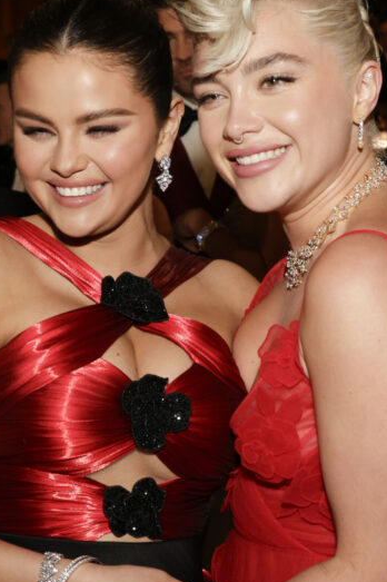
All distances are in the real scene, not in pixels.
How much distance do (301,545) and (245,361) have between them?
13.2 inches

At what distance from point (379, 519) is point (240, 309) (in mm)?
622

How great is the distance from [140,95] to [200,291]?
330 millimetres

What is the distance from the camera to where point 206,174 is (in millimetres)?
3804

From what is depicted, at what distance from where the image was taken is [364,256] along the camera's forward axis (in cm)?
127

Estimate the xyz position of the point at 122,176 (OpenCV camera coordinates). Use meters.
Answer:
(-0.10, -0.16, 1.59)

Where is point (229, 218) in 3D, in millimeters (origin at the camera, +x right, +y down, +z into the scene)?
(118, -235, 3673)

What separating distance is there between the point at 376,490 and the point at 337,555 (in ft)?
0.32

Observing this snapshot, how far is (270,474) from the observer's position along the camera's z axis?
1.38 metres

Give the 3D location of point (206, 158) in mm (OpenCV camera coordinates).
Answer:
(43, -444, 3797)

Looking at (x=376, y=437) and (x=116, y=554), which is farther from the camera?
(x=116, y=554)

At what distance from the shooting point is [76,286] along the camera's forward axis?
1.61 metres

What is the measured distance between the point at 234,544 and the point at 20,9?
47.2 ft

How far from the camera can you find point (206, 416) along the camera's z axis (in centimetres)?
162

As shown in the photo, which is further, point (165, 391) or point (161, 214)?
point (161, 214)

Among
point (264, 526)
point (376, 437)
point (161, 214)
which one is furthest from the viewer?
point (161, 214)

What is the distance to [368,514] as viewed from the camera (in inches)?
48.3

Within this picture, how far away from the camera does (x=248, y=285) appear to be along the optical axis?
6.03 ft

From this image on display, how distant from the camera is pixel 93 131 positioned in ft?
5.11

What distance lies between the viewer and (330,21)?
1.39m

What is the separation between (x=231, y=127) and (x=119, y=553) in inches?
23.9

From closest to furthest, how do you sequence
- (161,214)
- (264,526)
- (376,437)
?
(376,437)
(264,526)
(161,214)

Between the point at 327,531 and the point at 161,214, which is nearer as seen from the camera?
the point at 327,531
